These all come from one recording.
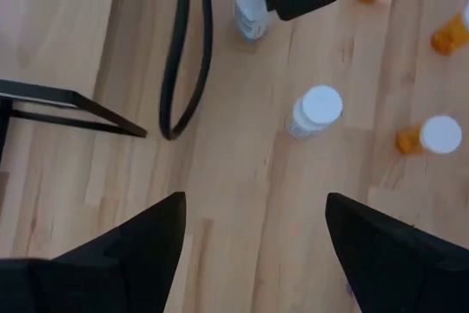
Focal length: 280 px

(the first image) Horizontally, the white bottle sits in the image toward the right.
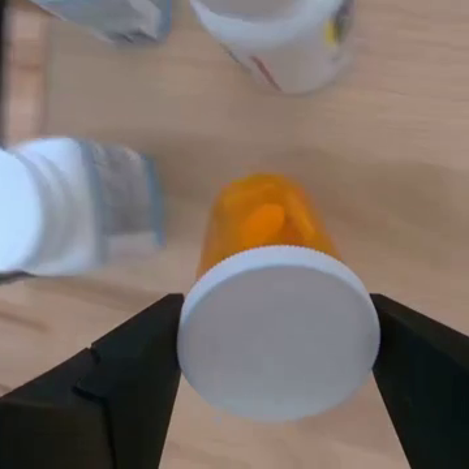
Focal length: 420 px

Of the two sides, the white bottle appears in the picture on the left.
